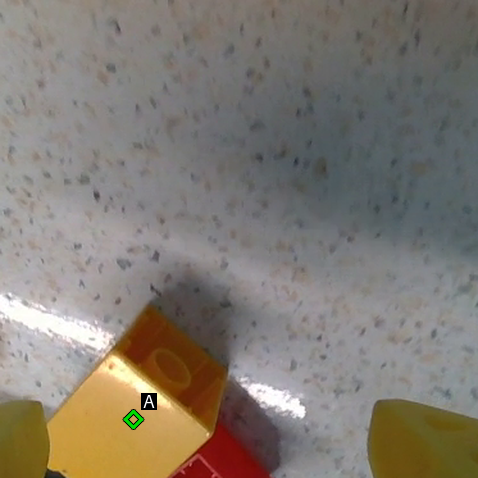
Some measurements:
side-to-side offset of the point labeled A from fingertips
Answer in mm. Left by 17 millimetres.
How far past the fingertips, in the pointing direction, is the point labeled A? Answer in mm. Around 21 millimetres.
